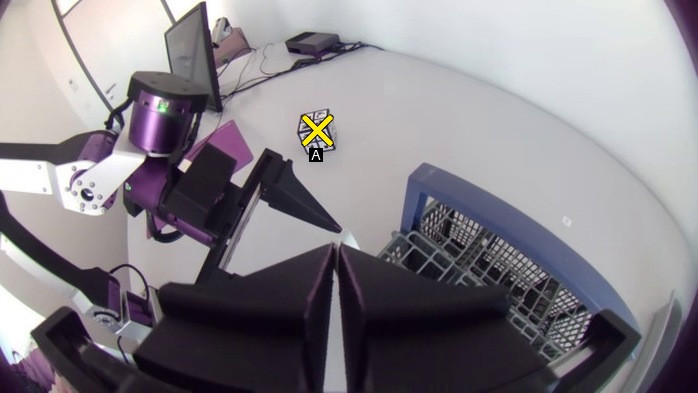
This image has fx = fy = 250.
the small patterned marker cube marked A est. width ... 6.8 centimeters
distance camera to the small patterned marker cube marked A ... 44.9 centimeters
